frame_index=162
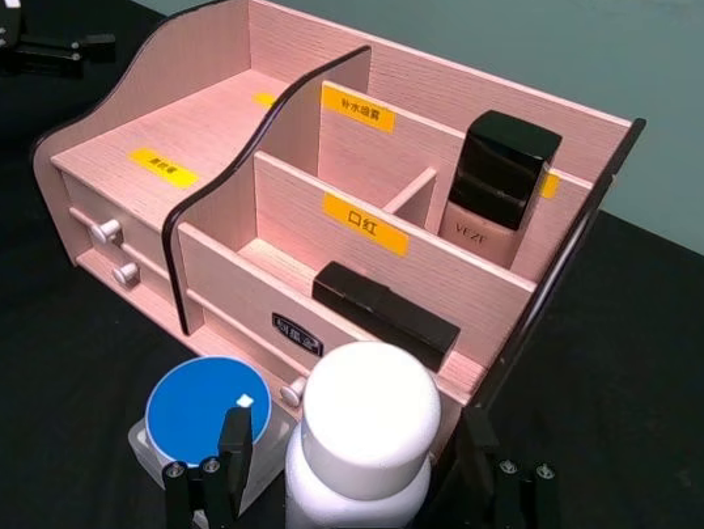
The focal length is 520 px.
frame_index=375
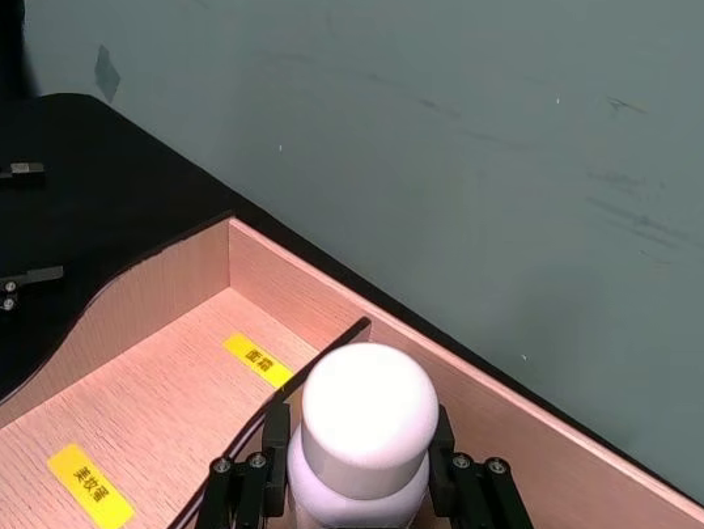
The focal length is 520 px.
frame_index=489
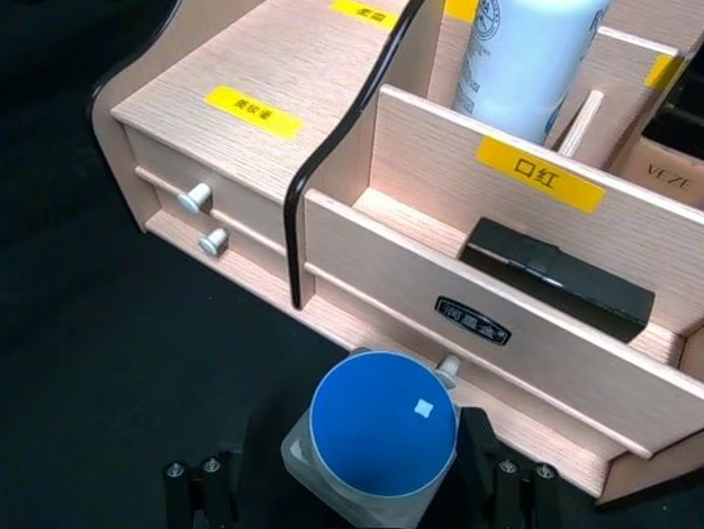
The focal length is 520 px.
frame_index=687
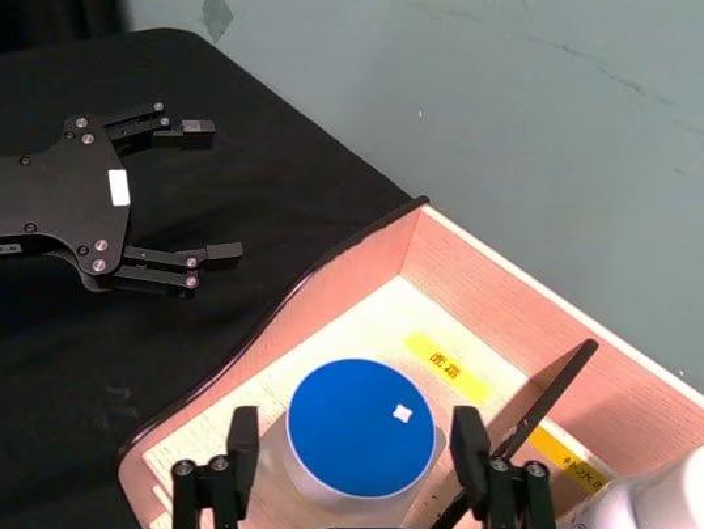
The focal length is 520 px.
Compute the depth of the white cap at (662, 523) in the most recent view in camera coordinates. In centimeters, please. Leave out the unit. 13.6
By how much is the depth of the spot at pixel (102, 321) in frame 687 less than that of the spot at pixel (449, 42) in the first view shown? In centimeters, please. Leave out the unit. 11.5
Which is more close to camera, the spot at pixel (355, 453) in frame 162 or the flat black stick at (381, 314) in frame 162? spot at pixel (355, 453) in frame 162
